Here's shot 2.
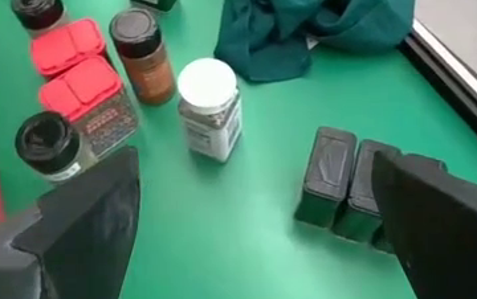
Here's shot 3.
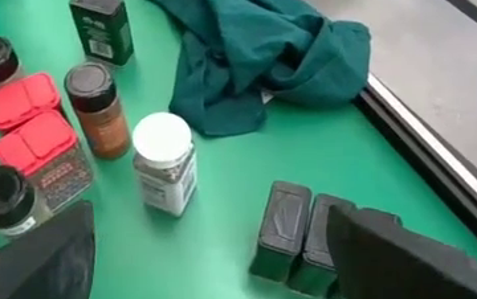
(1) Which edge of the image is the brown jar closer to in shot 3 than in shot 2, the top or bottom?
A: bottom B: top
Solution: A
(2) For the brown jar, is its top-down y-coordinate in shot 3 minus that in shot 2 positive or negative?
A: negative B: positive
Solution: B
